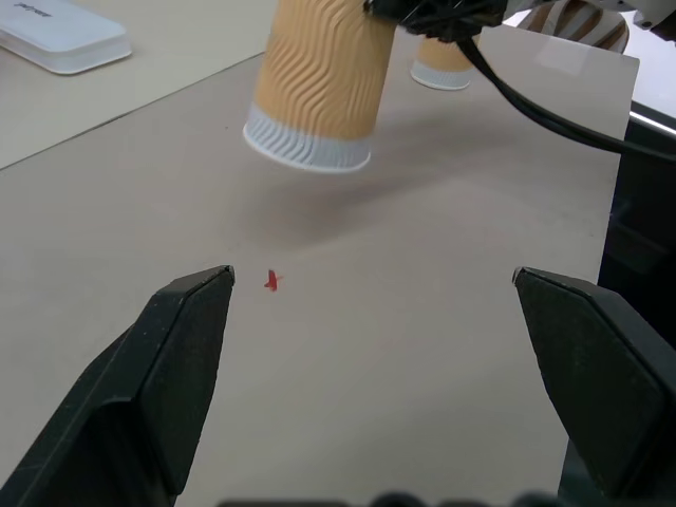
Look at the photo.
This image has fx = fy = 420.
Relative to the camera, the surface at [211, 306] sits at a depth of 0.087 meters.
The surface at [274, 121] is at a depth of 0.222 meters.
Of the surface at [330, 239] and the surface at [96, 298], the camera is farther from the surface at [330, 239].
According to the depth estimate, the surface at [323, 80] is 0.207 meters from the camera.
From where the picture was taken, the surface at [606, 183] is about 0.365 meters away.
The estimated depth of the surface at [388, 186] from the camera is 0.323 meters.
